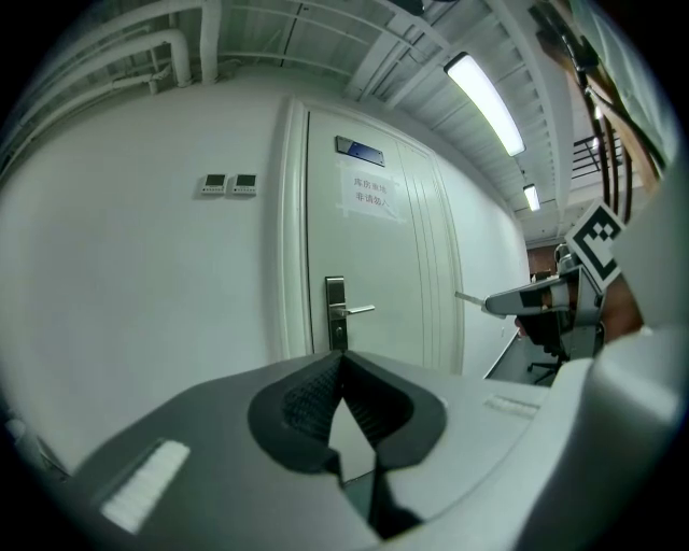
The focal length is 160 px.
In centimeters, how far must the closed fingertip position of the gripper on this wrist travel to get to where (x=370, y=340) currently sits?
55.1

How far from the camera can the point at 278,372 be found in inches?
2.86

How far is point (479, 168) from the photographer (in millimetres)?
1521

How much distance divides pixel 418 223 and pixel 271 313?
0.804 meters

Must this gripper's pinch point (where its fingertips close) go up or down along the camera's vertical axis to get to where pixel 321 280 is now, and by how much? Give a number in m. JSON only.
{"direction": "up", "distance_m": 0.036}

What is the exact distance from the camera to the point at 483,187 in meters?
1.496

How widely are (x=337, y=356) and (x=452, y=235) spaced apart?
1.120m

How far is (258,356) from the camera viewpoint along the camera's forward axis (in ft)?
1.460

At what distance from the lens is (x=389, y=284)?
2.204ft

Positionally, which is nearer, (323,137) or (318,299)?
(318,299)

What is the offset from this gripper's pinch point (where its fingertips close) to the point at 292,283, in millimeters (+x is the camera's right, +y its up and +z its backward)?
(-168, 27, -394)

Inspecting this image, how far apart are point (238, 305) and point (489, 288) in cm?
179.0

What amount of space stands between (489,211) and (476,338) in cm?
146.5

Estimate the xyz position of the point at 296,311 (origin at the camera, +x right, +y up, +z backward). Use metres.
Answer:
(-0.147, -0.116, -0.503)

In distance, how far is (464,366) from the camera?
0.909m

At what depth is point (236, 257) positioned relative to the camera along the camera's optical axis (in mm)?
450

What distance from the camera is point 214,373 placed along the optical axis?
37.9cm

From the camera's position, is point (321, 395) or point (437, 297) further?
point (437, 297)

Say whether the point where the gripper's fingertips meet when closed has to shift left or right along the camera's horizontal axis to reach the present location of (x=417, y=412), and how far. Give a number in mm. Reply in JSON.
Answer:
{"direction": "right", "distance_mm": 18}

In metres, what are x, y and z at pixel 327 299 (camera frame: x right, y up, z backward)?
(-0.051, -0.084, -0.550)

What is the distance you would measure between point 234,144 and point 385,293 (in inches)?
33.74

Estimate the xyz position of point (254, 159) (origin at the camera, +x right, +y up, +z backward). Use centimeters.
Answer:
(-32.7, 43.1, -48.8)

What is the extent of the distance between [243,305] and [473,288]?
4.542ft

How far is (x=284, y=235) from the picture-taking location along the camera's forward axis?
502 mm

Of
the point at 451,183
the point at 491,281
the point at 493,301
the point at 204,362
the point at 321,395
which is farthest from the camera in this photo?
the point at 491,281

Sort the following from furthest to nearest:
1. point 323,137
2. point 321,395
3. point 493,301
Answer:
point 323,137 → point 493,301 → point 321,395
